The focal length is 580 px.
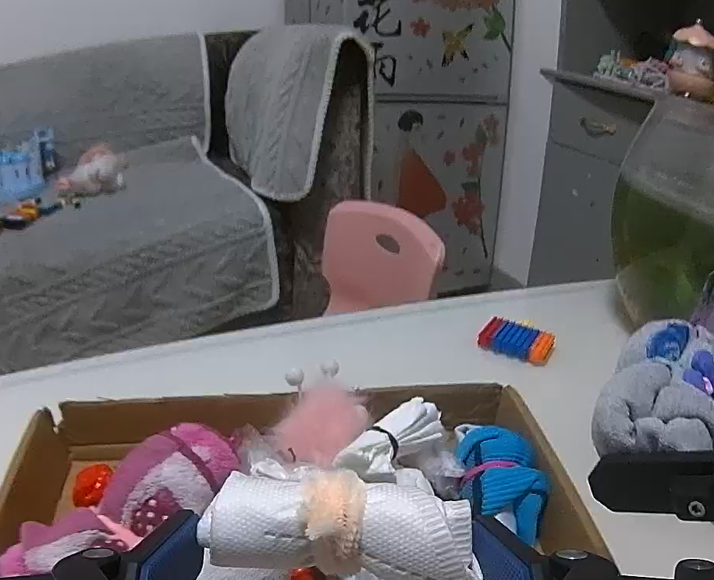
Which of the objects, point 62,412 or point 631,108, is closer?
point 62,412

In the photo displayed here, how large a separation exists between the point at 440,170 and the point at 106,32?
1.004 metres

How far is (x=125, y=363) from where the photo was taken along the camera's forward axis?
483 mm

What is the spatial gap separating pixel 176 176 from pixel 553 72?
0.929 metres

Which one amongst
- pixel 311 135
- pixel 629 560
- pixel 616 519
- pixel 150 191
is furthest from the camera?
pixel 150 191

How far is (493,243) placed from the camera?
1658 mm

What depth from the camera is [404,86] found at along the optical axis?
4.460 ft

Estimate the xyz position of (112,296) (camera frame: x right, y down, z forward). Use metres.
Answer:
(-0.463, 0.000, 1.049)

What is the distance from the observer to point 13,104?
1296 millimetres

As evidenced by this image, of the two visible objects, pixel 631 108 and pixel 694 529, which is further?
pixel 631 108

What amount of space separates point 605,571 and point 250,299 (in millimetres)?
1117

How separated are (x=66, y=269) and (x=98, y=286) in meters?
0.072

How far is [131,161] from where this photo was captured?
55.51 inches

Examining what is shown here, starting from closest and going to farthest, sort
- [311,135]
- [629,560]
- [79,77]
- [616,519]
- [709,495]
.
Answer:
[709,495] → [629,560] → [616,519] → [311,135] → [79,77]

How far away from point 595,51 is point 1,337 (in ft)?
4.830

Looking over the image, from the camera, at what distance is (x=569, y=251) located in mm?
1379

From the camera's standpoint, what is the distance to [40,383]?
45.2cm

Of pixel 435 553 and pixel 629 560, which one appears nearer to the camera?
pixel 435 553

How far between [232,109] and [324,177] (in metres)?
0.374

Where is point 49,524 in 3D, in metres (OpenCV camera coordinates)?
(-0.191, 0.137, 0.302)

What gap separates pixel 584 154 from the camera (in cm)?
128.2

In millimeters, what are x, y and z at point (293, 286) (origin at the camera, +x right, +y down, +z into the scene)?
(-133, -8, 1231)

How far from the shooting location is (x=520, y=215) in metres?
1.537
